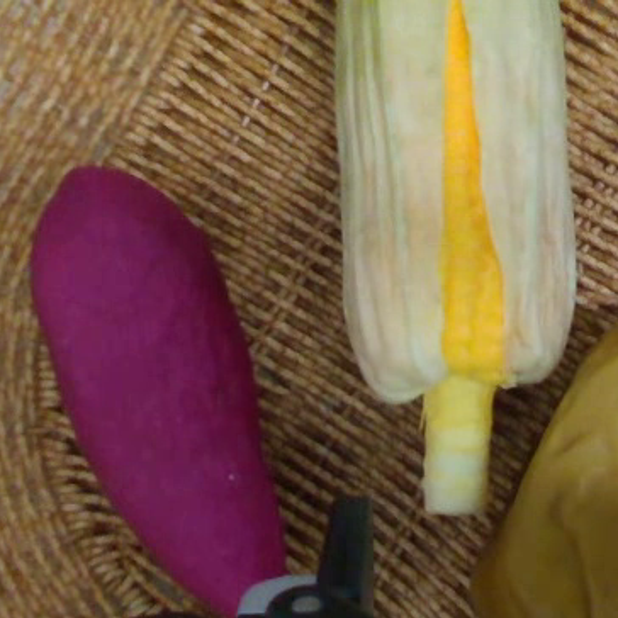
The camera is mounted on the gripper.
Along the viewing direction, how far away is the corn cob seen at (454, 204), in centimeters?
around 22.2 cm
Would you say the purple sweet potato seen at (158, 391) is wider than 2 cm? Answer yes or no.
yes
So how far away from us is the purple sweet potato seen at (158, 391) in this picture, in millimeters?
around 236 mm
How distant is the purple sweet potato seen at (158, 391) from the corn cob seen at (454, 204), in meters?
around 0.080 m
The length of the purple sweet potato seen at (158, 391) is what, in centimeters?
around 11.1 cm
